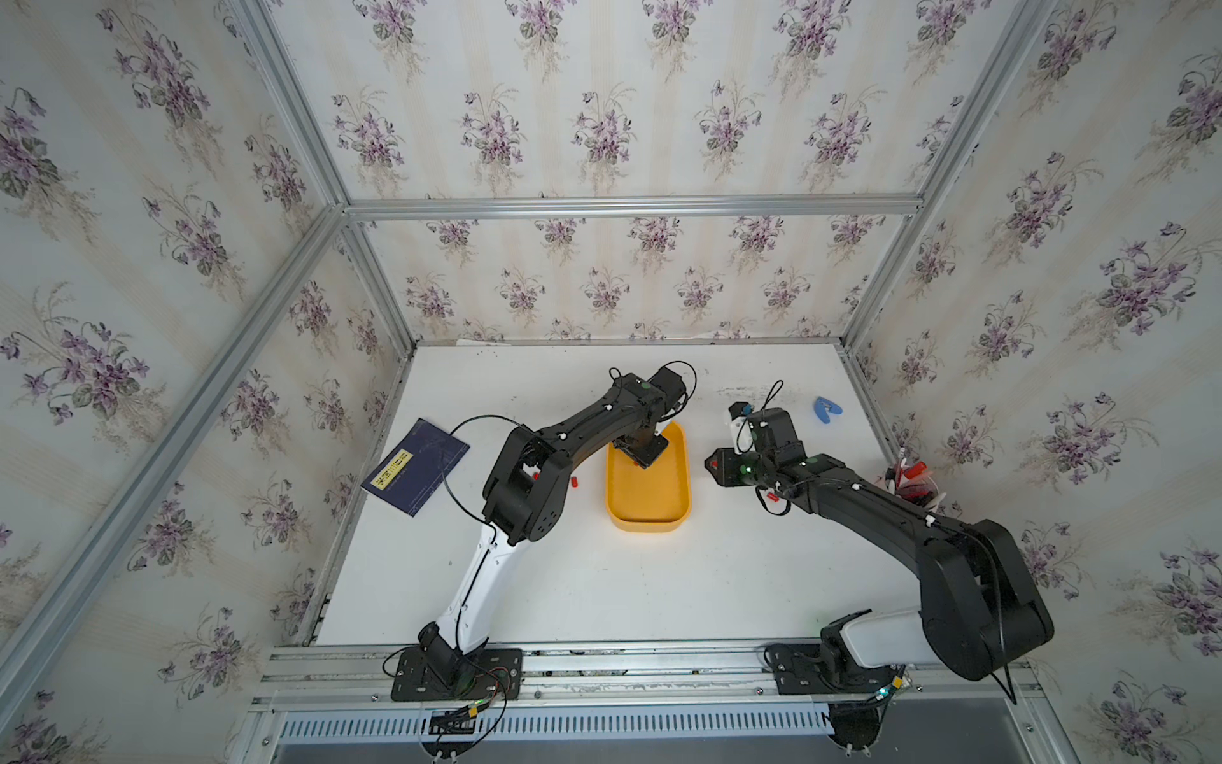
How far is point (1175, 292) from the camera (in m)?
0.591
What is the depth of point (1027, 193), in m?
0.775
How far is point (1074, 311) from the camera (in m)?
0.709
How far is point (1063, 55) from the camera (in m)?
0.705
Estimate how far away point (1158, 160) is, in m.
0.602
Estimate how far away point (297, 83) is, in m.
0.790
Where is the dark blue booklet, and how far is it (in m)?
(407, 477), 0.959 m
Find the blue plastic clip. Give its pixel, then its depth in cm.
(821, 404), 108.5 cm
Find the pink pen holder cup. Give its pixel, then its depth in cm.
(916, 484), 86.1 cm
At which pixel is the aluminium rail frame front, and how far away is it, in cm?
(712, 703), 72.7 cm
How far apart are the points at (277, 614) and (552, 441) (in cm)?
61.2
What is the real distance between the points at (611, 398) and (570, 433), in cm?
10.7
